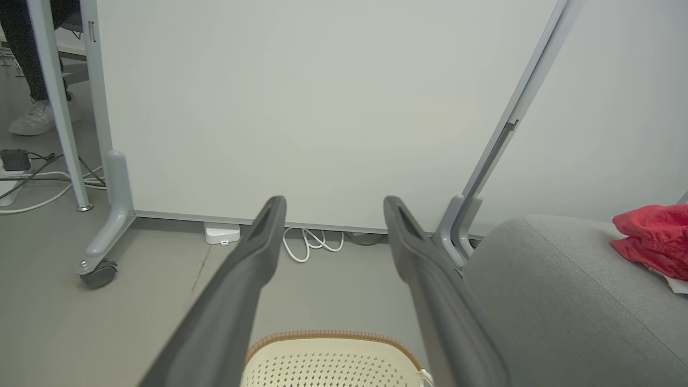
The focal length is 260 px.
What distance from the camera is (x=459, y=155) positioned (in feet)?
2.515

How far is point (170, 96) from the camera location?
1.835 ft

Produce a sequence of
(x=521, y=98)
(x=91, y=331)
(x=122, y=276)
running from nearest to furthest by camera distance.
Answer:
(x=91, y=331) < (x=122, y=276) < (x=521, y=98)

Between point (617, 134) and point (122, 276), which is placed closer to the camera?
point (122, 276)

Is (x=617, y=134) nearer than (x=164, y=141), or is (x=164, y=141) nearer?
(x=164, y=141)

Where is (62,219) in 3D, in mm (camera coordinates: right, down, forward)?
(-778, 96, 690)

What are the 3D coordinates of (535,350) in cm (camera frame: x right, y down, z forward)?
(35.3, 30.4, 45.9)

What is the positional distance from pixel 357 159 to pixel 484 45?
16.29 inches

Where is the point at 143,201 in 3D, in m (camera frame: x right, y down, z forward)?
(-0.518, 0.045, 0.671)

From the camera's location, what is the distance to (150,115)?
22.49 inches

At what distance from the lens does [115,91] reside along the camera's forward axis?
53.6cm

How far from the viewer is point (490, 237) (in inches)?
24.91

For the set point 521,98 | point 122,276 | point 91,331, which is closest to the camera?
point 91,331

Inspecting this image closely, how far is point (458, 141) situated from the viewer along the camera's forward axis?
0.741 m

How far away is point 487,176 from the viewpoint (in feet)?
2.719

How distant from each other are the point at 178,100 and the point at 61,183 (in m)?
0.634

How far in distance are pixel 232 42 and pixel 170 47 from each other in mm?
123

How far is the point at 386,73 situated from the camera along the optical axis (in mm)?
615

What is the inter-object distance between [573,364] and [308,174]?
2.115 feet

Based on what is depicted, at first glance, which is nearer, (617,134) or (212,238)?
(212,238)

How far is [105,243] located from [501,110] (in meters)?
1.046

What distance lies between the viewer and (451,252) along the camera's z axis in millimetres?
844

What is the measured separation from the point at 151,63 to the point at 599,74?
114.1 cm
